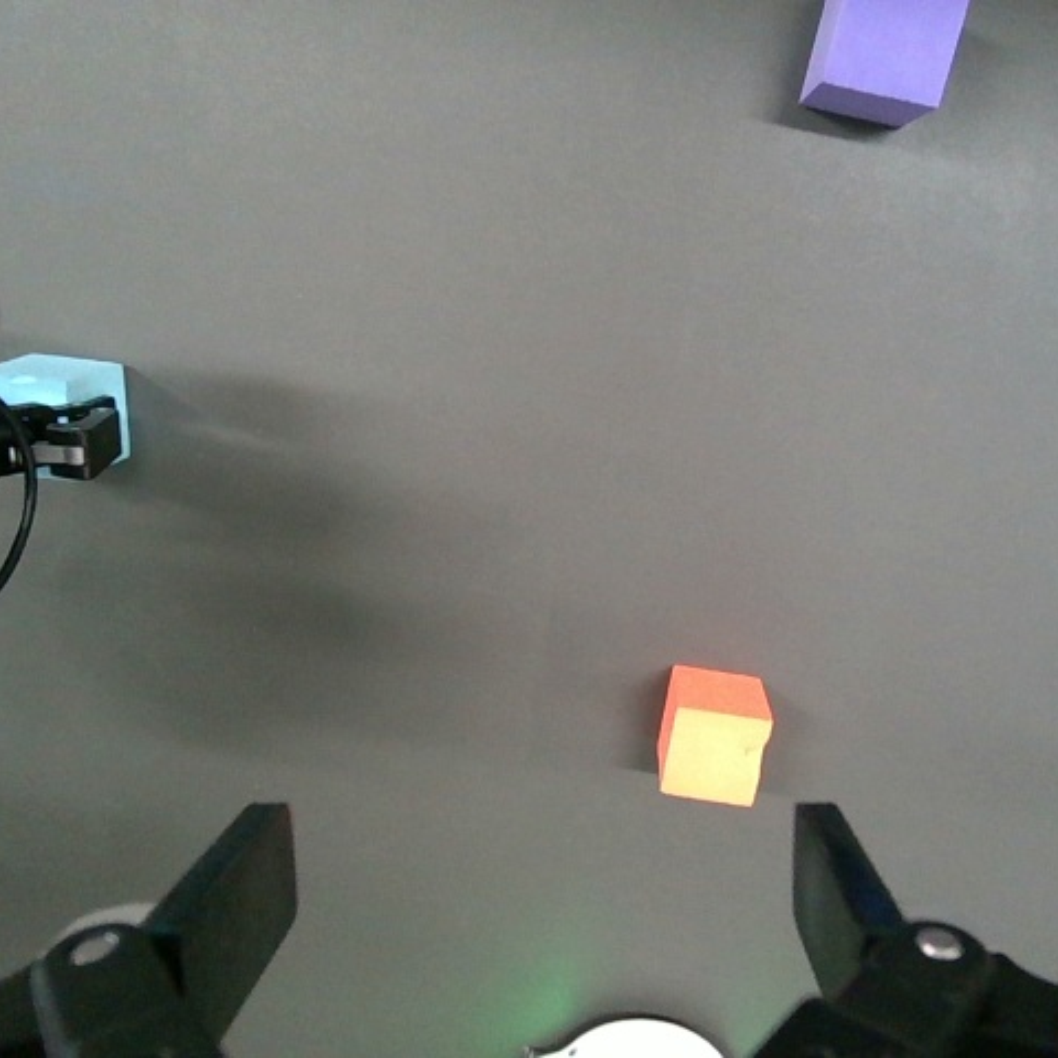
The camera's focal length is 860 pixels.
- After mirroring the image horizontally, which of the two has the larger x coordinate, the blue block located at x=27, y=380 or the purple block located at x=882, y=54?
A. the purple block
B. the blue block
- B. the blue block
- Which of the image's two halves, left or right, should you print if you want the orange block located at x=717, y=726 out of the print?
A. right
B. left
- B. left
- Using pixel coordinates with the origin at the top-left corner, does the orange block located at x=717, y=726 have a larger x value than the purple block located at x=882, y=54?
A. no
B. yes
- A. no
- If this image were projected onto a see-through screen, is the blue block located at x=27, y=380 on the right or left for viewers on the projector's side?
A. right
B. left
- B. left
